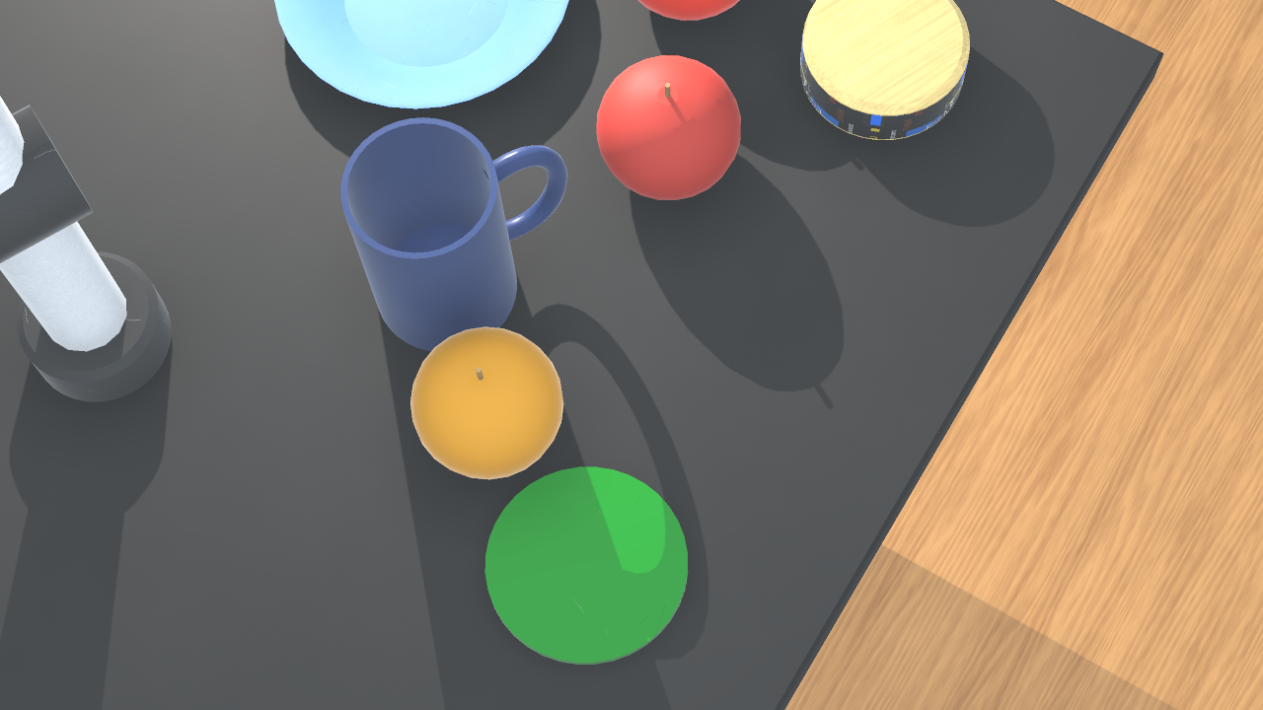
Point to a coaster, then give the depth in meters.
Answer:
[586,565], 1.007 meters

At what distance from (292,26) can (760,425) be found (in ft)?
1.06

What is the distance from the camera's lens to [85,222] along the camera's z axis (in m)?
1.09

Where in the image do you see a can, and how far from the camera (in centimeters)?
(884,64), 106.8 centimeters

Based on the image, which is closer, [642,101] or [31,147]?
[31,147]

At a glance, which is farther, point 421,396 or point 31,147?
point 421,396

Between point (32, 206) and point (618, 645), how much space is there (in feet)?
1.09

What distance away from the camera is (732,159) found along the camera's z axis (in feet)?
3.46

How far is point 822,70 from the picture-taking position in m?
1.07

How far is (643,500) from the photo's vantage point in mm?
1018

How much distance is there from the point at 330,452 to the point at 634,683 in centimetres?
18.9

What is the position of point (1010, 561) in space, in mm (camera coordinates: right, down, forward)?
(300, 164, 1675)

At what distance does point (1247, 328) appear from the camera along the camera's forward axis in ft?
5.72

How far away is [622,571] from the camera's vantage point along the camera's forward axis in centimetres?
100.5

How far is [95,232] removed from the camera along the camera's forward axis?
1.08 metres

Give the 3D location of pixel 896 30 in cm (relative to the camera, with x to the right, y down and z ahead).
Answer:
(13.5, -16.5, 107.5)

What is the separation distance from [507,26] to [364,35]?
0.08 metres

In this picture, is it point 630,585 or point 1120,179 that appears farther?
point 1120,179

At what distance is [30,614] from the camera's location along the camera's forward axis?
3.313ft
